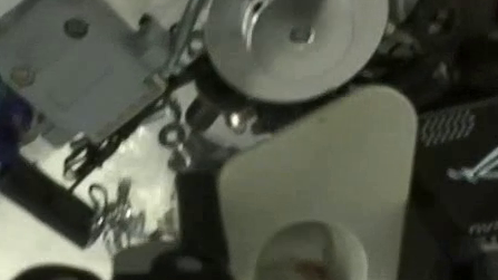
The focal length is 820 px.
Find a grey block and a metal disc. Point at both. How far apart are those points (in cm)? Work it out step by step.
Grey block: at (77, 55), depth ≈ 19.1 cm
Metal disc: at (298, 18), depth ≈ 19.0 cm
Gap in the image plane ≈ 5.2 cm
Depth gap = 19.1 - 19.0 = 0.1 cm
Total distance = √(gap in the image plane² + depth gap²) = √(5.2² + 0.1²) = 5.2 cm
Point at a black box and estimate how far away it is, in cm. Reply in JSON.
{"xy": [488, 161], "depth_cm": 21.6}
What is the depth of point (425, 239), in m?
0.15
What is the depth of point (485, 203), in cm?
22.6
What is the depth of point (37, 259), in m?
0.22
